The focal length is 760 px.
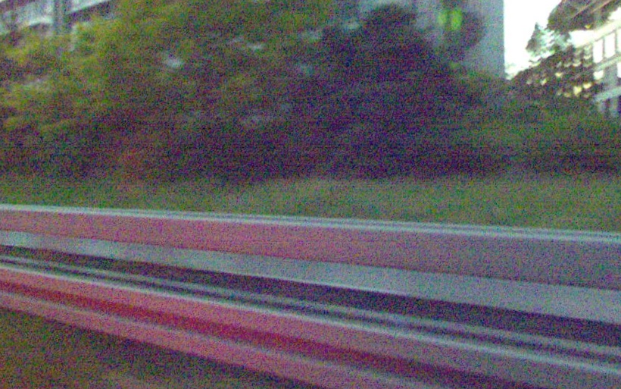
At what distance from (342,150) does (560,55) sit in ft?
145

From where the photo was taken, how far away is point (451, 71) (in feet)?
98.0

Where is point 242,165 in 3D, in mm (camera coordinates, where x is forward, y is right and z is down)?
(36742, -3220, -1362)

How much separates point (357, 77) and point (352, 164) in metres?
3.78

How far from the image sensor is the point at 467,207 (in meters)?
18.4

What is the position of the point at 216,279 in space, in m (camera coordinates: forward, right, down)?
(11.76, -1.42, 1.25)

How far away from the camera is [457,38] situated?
50.7 m

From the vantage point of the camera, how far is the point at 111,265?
45.9 ft

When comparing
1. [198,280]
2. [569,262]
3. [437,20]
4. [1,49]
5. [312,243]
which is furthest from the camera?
[1,49]

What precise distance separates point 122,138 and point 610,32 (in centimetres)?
5443

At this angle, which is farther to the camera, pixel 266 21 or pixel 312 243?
pixel 266 21

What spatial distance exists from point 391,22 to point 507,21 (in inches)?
1075

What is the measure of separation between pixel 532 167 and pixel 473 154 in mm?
2415

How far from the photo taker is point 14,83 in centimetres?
4852

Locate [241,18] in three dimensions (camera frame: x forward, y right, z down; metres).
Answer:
(32.50, -2.90, -7.34)

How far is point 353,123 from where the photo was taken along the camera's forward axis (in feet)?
103

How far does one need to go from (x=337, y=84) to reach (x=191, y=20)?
8904 mm

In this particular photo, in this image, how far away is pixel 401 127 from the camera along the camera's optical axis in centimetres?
3039

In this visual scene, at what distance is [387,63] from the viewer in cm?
2959

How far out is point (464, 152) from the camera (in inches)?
1152

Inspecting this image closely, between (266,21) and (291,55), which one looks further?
(266,21)

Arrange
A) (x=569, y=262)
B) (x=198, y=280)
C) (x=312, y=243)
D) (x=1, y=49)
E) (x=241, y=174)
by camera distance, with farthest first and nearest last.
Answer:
(x=1, y=49)
(x=241, y=174)
(x=312, y=243)
(x=569, y=262)
(x=198, y=280)

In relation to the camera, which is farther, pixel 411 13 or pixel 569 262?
pixel 411 13
